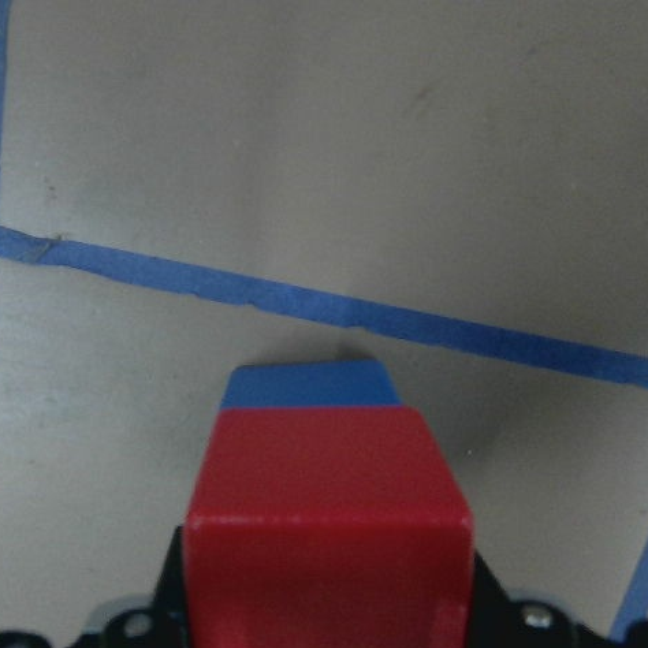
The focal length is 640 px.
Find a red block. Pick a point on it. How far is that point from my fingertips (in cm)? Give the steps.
Where the fingertips would meet: pixel (314, 557), depth ≈ 16.0 cm
Red block: pixel (327, 532), depth ≈ 11.6 cm
Ahead = object depth - fingertip depth = 11.6 - 16.0 = -4.4 cm
Right of the fingertips ≈ -0.1 cm
Down from the fingertips ≈ -2.0 cm
Total distance = √(ahead² + right² + down²) = √((-4.4)² + (-0.1)² + (-2.0)²) = 4.8 cm
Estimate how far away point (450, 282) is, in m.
0.19
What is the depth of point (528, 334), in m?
0.20
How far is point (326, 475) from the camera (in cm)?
12.6
